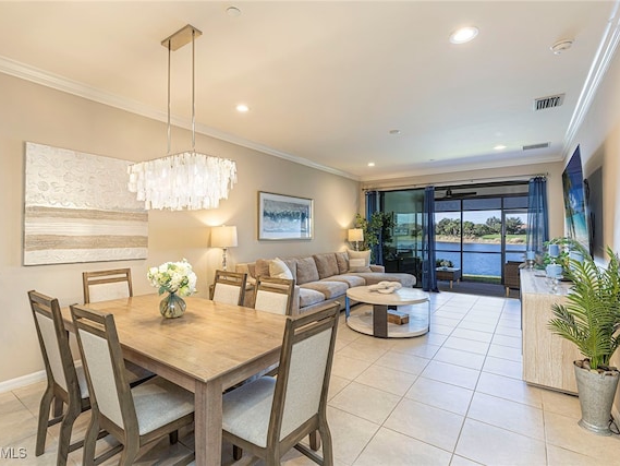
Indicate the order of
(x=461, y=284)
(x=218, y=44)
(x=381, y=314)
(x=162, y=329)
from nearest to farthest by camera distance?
(x=162, y=329), (x=218, y=44), (x=381, y=314), (x=461, y=284)

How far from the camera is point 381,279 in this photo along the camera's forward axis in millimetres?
5849

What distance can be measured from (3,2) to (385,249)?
7412mm

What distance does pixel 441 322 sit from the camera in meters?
4.86

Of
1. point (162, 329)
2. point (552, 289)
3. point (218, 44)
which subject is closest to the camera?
point (162, 329)

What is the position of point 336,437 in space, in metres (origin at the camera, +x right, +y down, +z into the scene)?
(0.17, 1.37, 2.13)

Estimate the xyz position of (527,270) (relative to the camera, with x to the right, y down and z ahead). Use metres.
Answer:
(3.18, 0.54, 4.72)

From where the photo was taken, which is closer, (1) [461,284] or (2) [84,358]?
(2) [84,358]

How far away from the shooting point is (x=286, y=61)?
2659mm

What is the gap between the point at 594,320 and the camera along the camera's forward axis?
2220 millimetres

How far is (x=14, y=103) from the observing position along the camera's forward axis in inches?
105

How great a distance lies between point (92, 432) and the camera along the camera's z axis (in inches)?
60.4

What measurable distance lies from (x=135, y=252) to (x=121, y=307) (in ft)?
3.67

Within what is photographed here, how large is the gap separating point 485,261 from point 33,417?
8.81 meters

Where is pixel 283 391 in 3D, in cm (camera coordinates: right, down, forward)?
(-12, 71, 141)

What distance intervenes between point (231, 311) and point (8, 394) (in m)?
2.08

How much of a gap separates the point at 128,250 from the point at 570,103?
518 cm

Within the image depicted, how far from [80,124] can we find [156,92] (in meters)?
0.81

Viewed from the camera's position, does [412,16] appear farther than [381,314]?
No

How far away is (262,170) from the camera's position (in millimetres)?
5249

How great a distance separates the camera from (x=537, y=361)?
9.40 feet

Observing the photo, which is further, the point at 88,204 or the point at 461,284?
the point at 461,284

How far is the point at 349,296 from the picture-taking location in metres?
4.47
